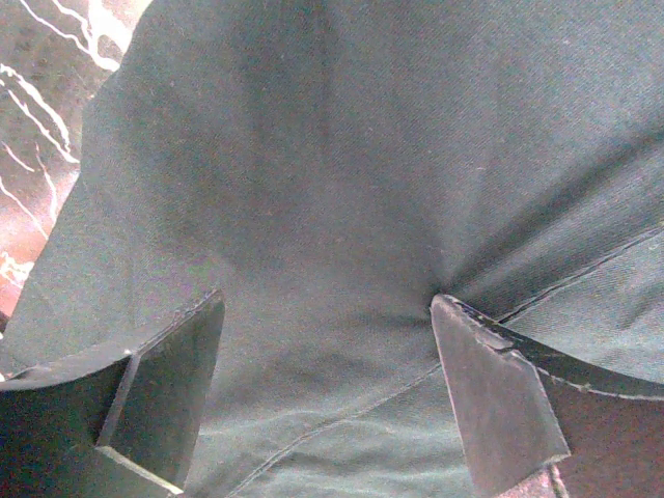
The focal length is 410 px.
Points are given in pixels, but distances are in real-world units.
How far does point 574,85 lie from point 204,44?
0.345 feet

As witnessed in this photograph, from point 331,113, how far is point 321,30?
0.073 ft

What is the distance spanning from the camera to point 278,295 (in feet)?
0.538

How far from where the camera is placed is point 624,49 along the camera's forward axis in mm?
94

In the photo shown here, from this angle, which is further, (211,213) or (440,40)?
(211,213)

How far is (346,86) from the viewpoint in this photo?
0.116m

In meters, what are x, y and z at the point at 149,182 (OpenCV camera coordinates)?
(-0.072, -0.028, 0.158)

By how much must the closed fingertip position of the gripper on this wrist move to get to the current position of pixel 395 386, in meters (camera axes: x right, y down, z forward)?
(0.028, 0.036, 0.018)

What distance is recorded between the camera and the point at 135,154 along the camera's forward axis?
0.503 ft

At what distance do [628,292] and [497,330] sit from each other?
0.046 metres

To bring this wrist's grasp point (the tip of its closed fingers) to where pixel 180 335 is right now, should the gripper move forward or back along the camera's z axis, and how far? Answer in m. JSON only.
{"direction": "back", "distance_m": 0.042}

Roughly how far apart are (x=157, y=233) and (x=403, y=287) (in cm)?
10.5

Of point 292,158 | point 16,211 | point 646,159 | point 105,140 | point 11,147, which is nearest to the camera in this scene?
point 646,159

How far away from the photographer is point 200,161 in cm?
14.6

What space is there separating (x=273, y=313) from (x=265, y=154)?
68mm

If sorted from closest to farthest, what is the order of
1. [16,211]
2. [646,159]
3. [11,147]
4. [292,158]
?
[646,159], [292,158], [11,147], [16,211]

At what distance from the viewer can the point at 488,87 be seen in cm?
10.6

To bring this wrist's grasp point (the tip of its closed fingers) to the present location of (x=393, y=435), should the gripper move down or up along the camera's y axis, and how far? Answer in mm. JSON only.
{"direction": "down", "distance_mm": 63}

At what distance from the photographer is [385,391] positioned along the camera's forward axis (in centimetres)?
17.0

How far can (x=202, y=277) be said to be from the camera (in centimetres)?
17.6

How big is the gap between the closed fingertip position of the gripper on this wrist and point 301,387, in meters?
0.058

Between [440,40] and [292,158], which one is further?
[292,158]

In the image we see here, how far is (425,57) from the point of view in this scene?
0.351 feet

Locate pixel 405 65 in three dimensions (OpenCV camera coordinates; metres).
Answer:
(0.019, -0.051, 0.109)

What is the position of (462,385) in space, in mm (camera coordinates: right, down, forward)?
(38, 39, 119)
